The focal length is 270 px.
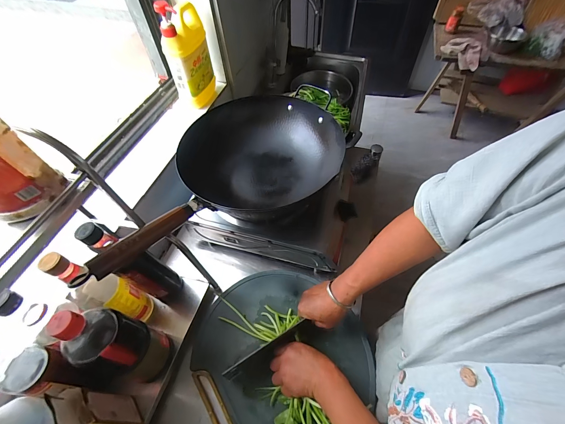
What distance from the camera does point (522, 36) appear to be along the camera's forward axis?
1607 mm

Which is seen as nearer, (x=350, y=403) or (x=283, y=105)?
(x=350, y=403)

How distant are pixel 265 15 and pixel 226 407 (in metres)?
1.183

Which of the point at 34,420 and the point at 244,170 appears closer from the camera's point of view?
the point at 34,420

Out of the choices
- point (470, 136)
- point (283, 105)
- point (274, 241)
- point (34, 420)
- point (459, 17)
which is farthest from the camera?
point (470, 136)

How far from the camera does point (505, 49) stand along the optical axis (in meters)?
1.582

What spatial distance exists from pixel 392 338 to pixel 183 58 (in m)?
0.752

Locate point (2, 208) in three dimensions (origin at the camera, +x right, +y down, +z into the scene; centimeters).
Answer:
(-32.3, -0.5, 32.7)

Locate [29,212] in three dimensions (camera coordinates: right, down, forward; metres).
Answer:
(-0.304, 0.000, 0.341)

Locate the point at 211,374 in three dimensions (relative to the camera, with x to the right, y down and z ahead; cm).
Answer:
(-13.5, 31.1, 54.0)

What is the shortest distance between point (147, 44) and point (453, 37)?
1.909 meters

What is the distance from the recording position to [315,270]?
64.3cm

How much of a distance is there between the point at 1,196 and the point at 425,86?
2.848m

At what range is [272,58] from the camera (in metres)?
1.070

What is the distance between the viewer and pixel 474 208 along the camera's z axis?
27.4 cm

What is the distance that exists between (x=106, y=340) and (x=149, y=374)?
135 millimetres

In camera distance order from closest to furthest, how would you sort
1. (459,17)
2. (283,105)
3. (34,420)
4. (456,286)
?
(456,286) → (34,420) → (283,105) → (459,17)

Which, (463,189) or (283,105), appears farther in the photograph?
(283,105)

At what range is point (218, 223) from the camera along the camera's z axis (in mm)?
608

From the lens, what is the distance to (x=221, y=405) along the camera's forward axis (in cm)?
51.1

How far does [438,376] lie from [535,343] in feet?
0.283

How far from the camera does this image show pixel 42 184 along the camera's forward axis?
33.4 cm

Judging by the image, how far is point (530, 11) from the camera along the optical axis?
5.305ft
